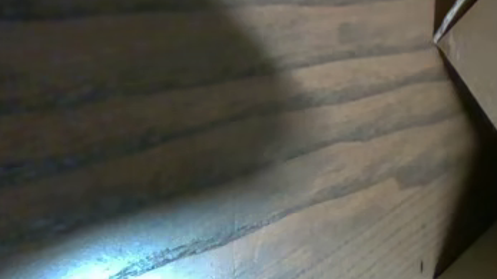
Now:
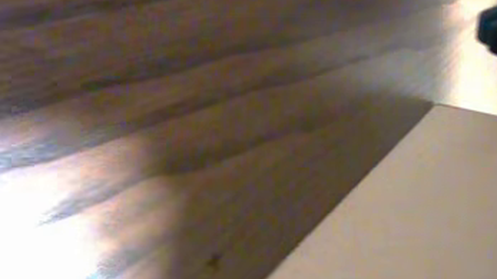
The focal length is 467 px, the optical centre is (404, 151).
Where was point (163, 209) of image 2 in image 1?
[461, 137]
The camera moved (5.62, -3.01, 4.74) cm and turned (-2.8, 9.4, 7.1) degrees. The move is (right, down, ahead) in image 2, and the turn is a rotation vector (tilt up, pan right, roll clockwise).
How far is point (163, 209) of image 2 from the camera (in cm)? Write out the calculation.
Same point in image 1: (461, 137)
Lens distortion: small
Corrected for the turn = (461, 137) rotated by (2.8, -9.4, -7.1) degrees = (381, 112)
Shift in x = 381 - 163 = 218 px
Pixels from centre = 381 - 404 = -23 px
Depth = (focal length * move right - pixels from centre * move ahead) / shift = (467 * 5.62 - (-23) * 4.74) / 218 = (2624.54 - (-109.02)) / 218 = 2733.56 / 218 = 12.5 cm
